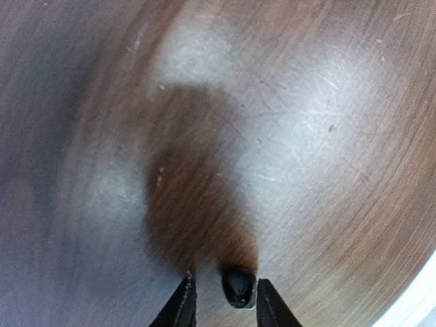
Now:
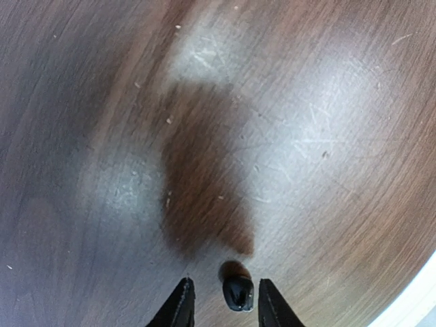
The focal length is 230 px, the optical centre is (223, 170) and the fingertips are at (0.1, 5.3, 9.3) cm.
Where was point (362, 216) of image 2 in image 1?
[371, 200]
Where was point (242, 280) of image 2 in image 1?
[243, 272]
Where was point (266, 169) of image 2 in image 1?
[269, 143]
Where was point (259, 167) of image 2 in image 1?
[261, 139]
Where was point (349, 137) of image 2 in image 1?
[356, 111]
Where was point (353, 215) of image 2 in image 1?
[362, 198]
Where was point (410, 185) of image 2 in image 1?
[417, 168]
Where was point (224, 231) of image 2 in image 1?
[223, 216]
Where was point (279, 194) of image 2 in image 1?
[284, 171]
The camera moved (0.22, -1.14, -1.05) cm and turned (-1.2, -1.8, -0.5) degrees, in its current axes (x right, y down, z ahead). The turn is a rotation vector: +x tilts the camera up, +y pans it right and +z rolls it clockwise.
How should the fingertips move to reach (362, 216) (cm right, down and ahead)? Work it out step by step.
Match in image 1: (371, 200)
Lens distortion: noticeable, but triangulation still works here
With the camera's turn undone = (371, 200) rotated by (1.2, 1.8, 0.5) degrees = (381, 197)
Disparity in x = 381 - 362 = 19 px
Pixels from centre = 381 - 223 = 158 px
Depth = (focal length * move right - pixels from centre * move ahead) / disparity = (230 * 0.22 - 158 * (-1.05)) / 19 = (50.6 - (-165.9)) / 19 = 216.5 / 19 = 11.4 cm
Right of the camera: about 8.0 cm
Down from the camera: about 2.7 cm
From the fingertips = (right, down, depth) - fingertips = (8.0, 2.7, 11.4) - (0.1, 5.3, 9.3) = (7.9, -2.6, 2.1) cm
Between the fingers? no
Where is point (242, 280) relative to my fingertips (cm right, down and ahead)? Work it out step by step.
Match in image 1: (243, 272)
Lens distortion: too large to triangulate
Depth by eye: about 10.4 cm
Right of the camera: about 0.9 cm
Down from the camera: about 5.4 cm
From the fingertips = (right, down, depth) - fingertips = (0.9, 5.4, 10.4) - (0.1, 5.3, 9.3) = (0.8, 0.1, 1.1) cm
Between the fingers? maybe
